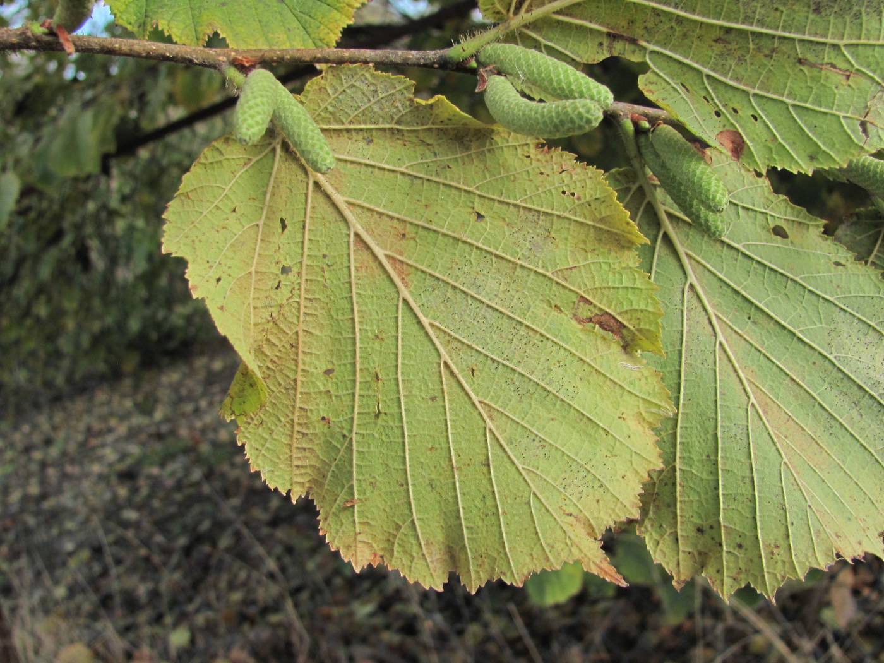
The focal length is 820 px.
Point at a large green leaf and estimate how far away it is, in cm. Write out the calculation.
Position in the image: (430, 335)
Opposite edges: (274, 141), (617, 579)
Apparent span = sqrt((617 - 274)^2 + (579 - 141)^2) = 556 px
Actual span: about 9.7 cm
Depth = focal length * actual span / apparent span = 820 * 9.7 / 556 = 14.3 cm
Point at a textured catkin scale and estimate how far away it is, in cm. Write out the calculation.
Position in the image: (543, 73)
Opposite edges: (480, 50), (612, 100)
Apparent span = sqrt((612 - 480)^2 + (100 - 50)^2) = 141 px
Actual span: about 2.3 cm
Depth = focal length * actual span / apparent span = 820 * 2.3 / 141 = 13.4 cm
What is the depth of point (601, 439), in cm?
14.3
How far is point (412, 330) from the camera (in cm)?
14.5
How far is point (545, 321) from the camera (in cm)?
14.3
